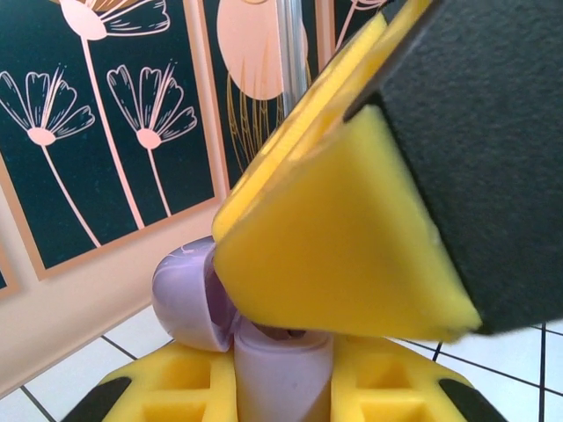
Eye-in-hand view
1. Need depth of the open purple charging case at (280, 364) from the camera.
Approximately 61 mm.
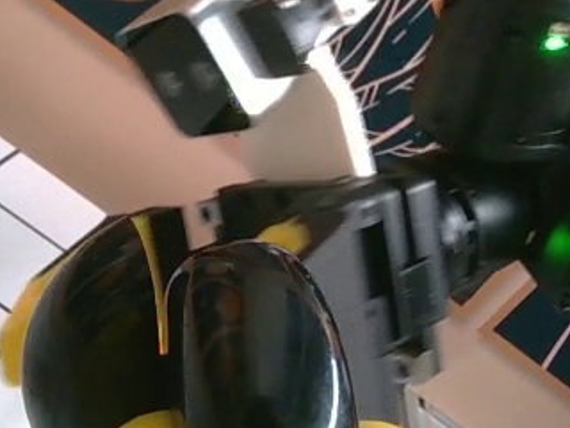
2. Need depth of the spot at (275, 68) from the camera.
Approximately 202 mm.
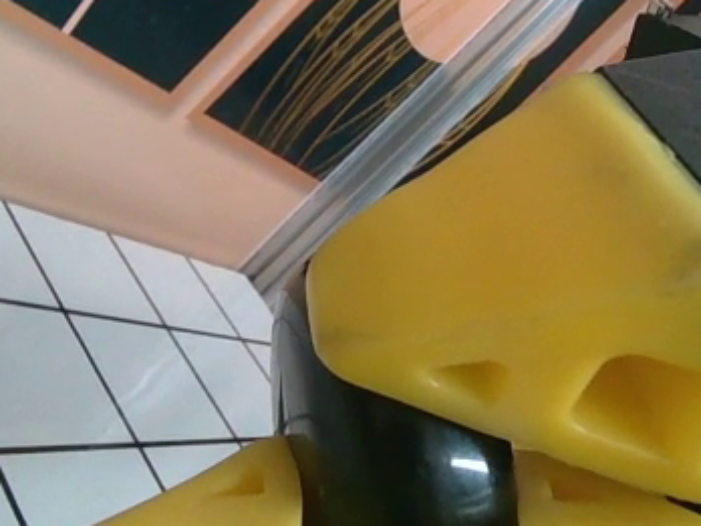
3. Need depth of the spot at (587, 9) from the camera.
Approximately 775 mm.
